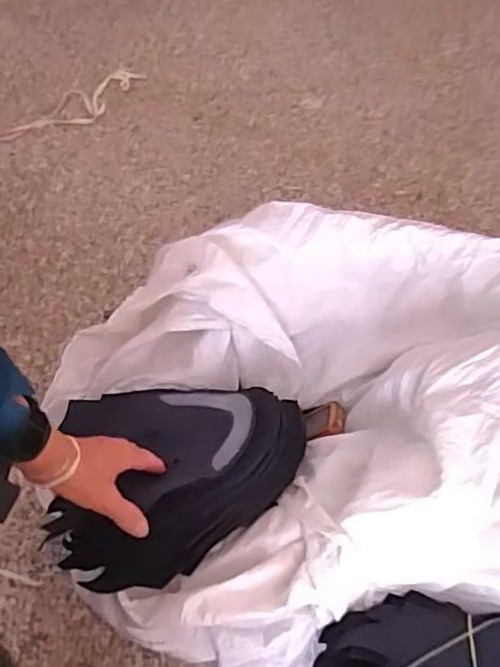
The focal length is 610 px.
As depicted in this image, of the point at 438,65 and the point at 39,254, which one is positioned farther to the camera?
the point at 438,65

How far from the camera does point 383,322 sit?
0.739 metres

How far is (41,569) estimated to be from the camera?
705mm

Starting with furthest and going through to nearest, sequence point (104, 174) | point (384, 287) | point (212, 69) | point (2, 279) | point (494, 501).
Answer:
point (212, 69) > point (104, 174) > point (2, 279) > point (384, 287) > point (494, 501)

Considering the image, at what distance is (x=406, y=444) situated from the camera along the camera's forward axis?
0.614 m

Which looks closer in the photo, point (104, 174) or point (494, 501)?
point (494, 501)

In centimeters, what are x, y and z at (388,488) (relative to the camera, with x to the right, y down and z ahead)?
(12.4, 14.2, 57.5)

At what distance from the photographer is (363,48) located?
3.833 ft

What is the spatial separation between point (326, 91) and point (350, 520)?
0.814 meters

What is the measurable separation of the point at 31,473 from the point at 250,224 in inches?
14.74

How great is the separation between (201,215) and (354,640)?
63.8 centimetres

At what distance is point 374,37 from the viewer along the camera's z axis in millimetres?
1176

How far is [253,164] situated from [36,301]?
16.90 inches

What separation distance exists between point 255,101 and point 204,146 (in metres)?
0.140

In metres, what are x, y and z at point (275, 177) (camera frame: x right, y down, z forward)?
(0.039, -0.260, 1.017)

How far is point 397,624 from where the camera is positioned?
0.592 m

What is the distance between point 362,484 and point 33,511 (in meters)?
0.410

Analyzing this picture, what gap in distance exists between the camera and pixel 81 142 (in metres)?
1.021

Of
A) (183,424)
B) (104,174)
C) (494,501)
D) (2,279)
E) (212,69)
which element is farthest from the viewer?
(212,69)

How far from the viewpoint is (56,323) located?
0.861 metres

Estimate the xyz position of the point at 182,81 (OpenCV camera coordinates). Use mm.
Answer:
(-123, -451, 1074)

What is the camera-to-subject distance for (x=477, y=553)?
1.871 feet

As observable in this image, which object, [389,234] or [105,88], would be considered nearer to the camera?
[389,234]
